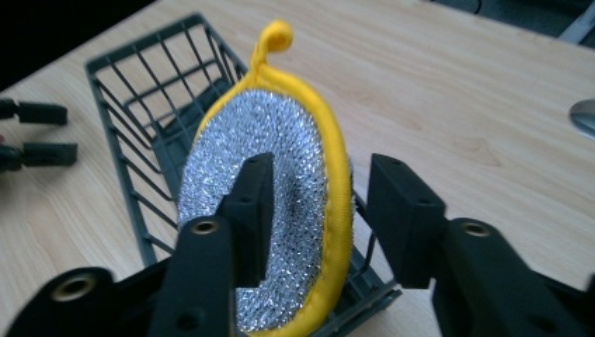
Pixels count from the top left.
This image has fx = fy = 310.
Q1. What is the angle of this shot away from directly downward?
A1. roughly 34°

